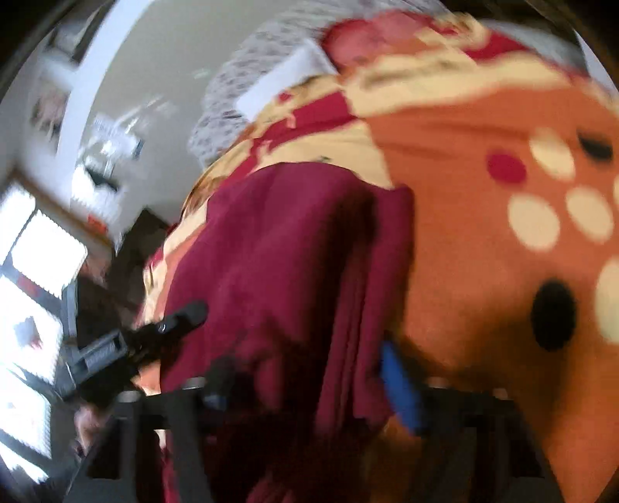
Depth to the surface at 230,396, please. 71 mm
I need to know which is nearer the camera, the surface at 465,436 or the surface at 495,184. The surface at 465,436
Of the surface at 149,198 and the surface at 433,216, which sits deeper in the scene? The surface at 149,198
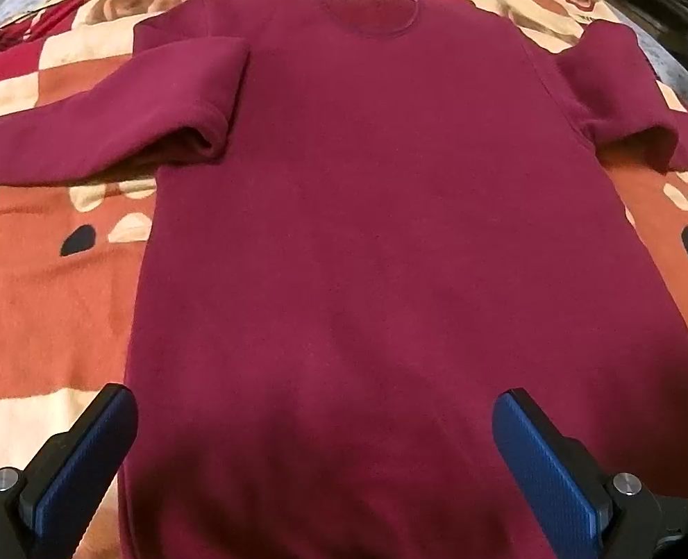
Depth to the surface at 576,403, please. 202 mm
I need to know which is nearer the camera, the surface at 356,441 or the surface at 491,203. The surface at 356,441
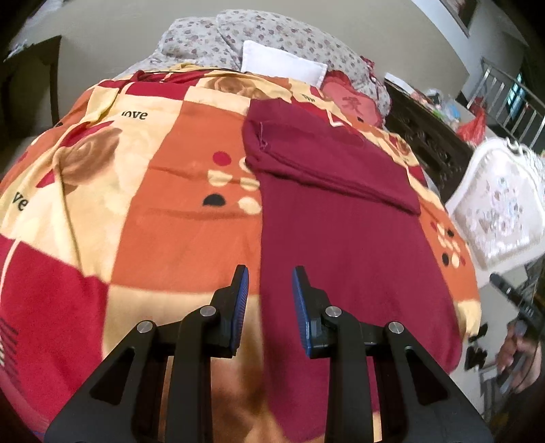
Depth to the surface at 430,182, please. 824 mm
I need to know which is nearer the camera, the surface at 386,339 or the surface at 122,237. The surface at 386,339
